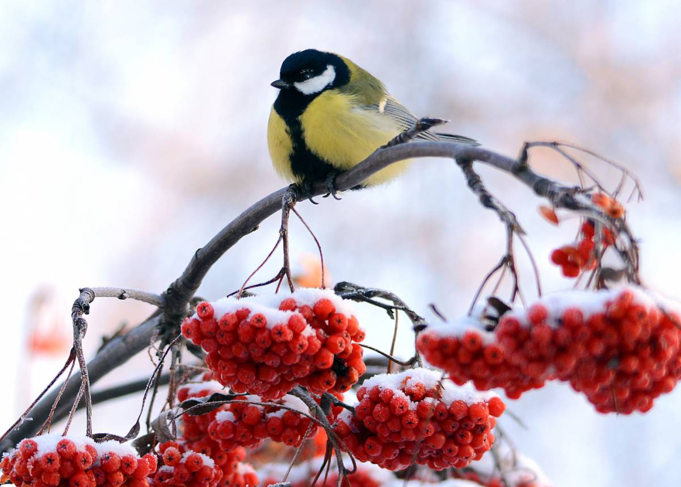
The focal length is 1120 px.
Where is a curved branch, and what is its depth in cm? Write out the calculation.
Position in the image: (350, 181)
Edge pixels: (167, 290), (575, 188)
Size in pixels = √((575 - 167)² + (290 - 188)²) = 421 px
Physical size ≈ 17.8 cm
Distance from the camera = focal length · physical size / size in pixels = 1120 · 17.8 / 421 = 47.4 cm
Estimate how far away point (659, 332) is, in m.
0.365
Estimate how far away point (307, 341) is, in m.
0.408
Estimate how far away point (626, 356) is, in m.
0.365
